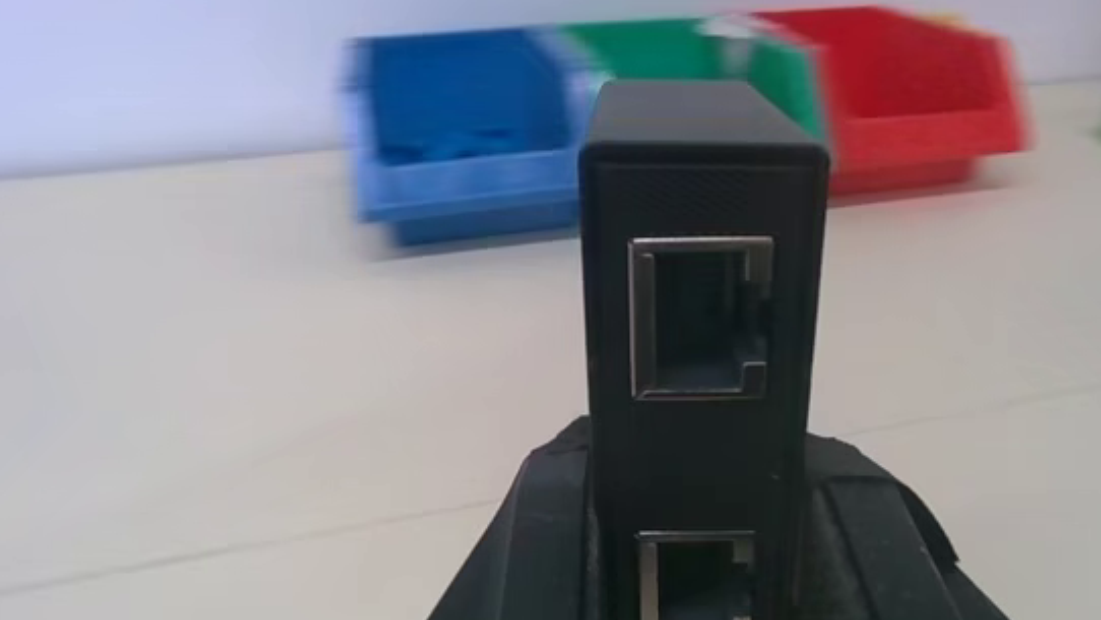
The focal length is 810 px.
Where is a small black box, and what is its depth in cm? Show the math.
Location: (705, 183)
Edge pixels: (590, 387), (809, 387)
Size in the image = 809 - 590 = 219 px
True size: about 2.0 cm
Distance = focal length * true size / size in the image = 810 * 2.0 / 219 = 7.4 cm
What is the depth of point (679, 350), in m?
0.07
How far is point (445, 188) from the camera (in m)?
0.39
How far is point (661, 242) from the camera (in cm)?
6.8
